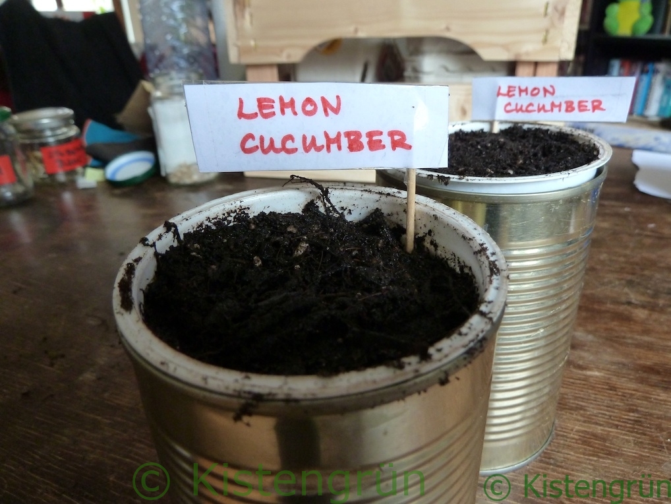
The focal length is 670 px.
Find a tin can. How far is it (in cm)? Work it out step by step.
Pixel: (534, 286)
Opposite edges: (524, 464), (529, 125)
Size in pixels = √((529 - 524)² + (464 - 125)²) = 339 px
Physical size ≈ 12.8 cm
Depth = focal length × physical size / size in pixels = 670 × 12.8 / 339 = 25.3 cm
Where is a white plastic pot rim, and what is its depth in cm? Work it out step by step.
Pixel: (311, 383)
Opposite edges: (115, 316), (505, 286)
Size in pixels = √((505 - 115)² + (316 - 286)²) = 391 px
Physical size ≈ 10.6 cm
Depth = focal length × physical size / size in pixels = 670 × 10.6 / 391 = 18.2 cm
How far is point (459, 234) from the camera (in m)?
0.214
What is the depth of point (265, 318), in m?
0.197
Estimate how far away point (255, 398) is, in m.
0.172
